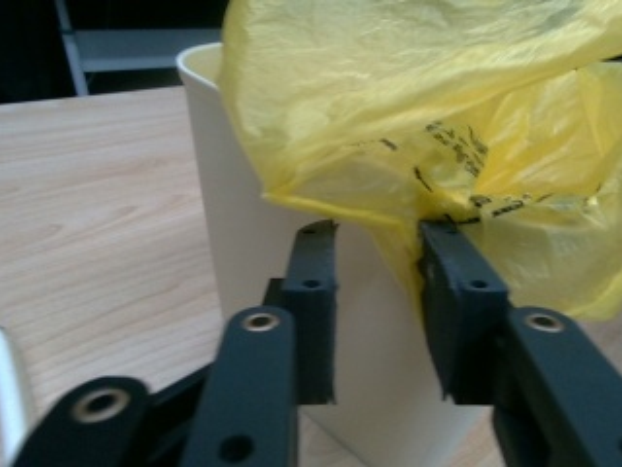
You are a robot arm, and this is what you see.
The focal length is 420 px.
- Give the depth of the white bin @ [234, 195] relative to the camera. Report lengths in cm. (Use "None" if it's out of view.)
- Estimated at 16.6 centimetres.
